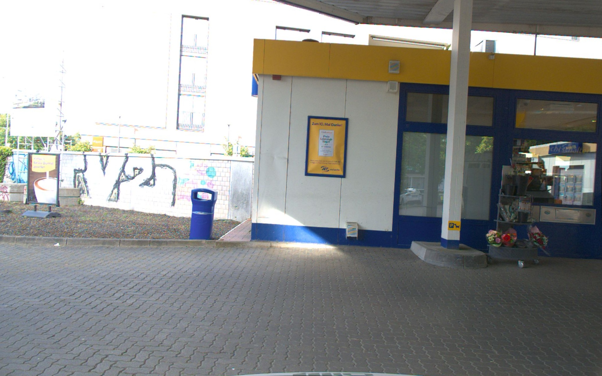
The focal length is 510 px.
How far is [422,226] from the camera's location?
929 cm

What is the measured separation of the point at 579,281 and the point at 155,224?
30.0ft

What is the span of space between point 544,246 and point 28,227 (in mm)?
10329

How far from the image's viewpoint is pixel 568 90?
30.1 ft

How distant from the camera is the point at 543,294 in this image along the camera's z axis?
6540 millimetres

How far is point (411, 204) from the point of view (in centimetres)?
936

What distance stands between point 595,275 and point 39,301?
7.76 m

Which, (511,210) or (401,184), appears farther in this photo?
(401,184)

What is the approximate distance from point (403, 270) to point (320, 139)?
2.84m

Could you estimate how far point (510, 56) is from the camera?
915 centimetres

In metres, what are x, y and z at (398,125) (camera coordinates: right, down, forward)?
(1.69, -1.04, 9.26)

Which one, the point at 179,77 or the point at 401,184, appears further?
the point at 179,77

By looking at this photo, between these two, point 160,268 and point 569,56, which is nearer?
point 160,268

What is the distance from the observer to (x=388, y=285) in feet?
21.8

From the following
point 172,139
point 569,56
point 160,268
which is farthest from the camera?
point 172,139

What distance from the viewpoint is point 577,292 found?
6.71 m

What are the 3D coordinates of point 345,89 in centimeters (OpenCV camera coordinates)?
(72, -165, 921)

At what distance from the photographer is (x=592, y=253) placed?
931 cm

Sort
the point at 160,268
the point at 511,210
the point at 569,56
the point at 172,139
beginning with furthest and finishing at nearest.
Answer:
the point at 172,139, the point at 569,56, the point at 511,210, the point at 160,268

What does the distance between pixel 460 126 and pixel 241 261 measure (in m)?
4.13

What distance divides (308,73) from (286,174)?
1787 mm

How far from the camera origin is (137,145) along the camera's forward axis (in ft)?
126

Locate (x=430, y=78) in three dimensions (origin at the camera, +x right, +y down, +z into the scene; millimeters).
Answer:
(2252, -1833, 9128)
